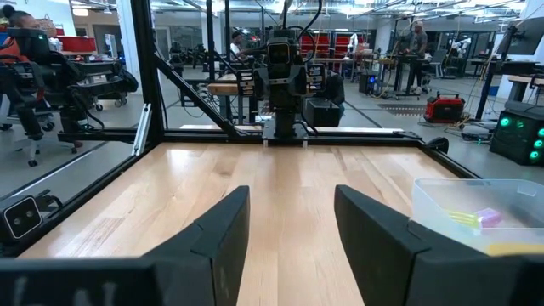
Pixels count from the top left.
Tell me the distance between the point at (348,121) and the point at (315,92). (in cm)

~306.4 centimetres

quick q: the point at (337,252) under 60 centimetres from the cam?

yep

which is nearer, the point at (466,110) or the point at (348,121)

the point at (348,121)

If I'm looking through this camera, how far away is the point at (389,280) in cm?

~6.9 centimetres

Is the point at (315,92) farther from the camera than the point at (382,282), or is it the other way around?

the point at (315,92)

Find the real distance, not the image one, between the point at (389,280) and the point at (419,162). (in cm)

~66.5 centimetres

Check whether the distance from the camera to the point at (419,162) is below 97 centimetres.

yep

